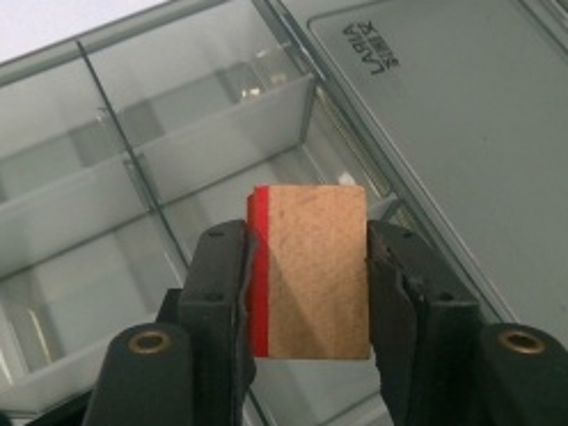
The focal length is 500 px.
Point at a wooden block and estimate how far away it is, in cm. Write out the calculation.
Location: (310, 271)
Endpoints: (310, 186), (310, 358)
Size in pixels = 358 - 186 = 172 px
Real size ≈ 3.0 cm
Distance = focal length × real size / size in pixels = 500 × 3.0 / 172 = 8.7 cm
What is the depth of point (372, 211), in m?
0.143
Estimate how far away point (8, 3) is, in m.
0.218
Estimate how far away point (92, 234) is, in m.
0.176
